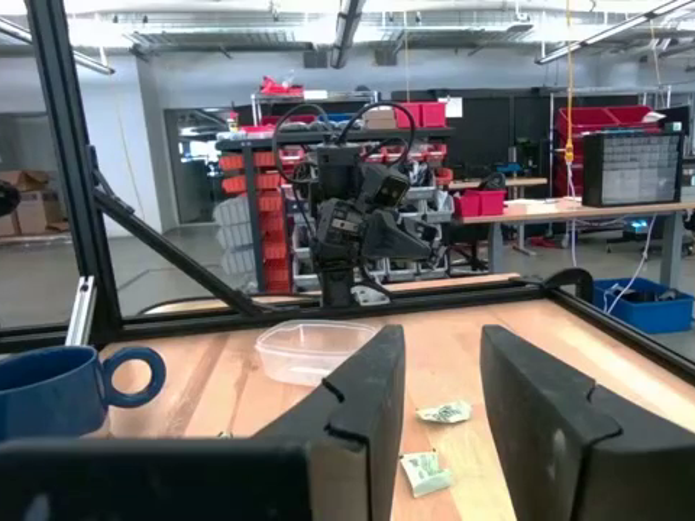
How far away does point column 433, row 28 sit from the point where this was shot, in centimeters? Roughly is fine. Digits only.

464

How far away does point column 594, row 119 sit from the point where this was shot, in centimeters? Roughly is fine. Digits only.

405

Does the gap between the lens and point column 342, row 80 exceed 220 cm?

yes

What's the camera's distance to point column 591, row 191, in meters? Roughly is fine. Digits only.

2.38

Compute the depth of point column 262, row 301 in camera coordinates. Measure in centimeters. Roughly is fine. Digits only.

90

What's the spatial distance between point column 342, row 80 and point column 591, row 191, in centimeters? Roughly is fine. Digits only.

361

